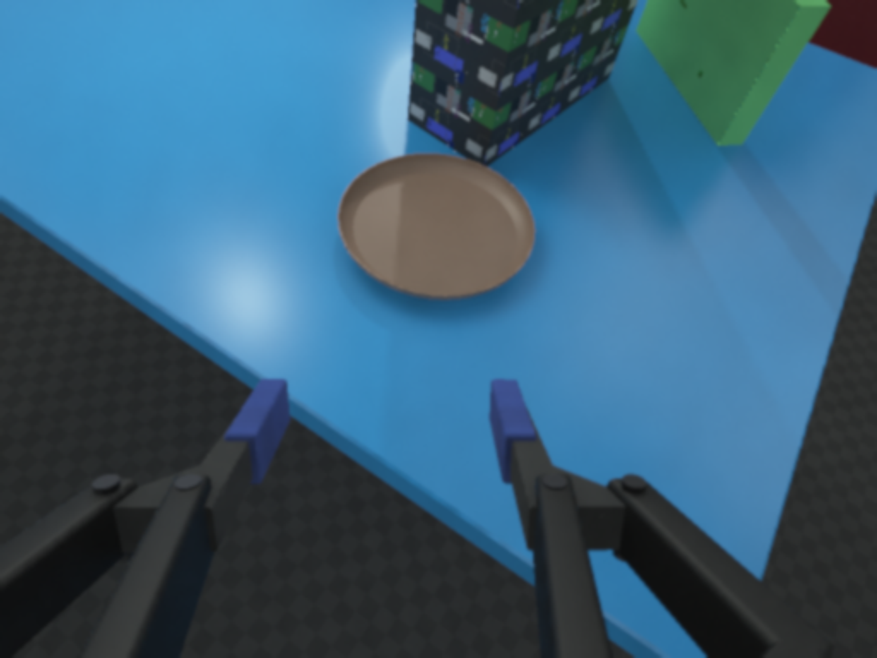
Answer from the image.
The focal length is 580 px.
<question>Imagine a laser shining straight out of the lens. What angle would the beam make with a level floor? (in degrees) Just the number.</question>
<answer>55</answer>
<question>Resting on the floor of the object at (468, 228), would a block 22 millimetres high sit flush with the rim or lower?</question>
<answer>nope</answer>
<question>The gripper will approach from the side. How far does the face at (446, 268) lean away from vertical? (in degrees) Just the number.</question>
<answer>90</answer>
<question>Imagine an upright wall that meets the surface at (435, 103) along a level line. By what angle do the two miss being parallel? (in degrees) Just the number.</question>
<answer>0</answer>
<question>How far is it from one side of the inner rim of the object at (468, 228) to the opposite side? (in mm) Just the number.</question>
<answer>145</answer>
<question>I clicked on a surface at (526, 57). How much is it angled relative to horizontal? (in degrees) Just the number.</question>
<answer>90</answer>
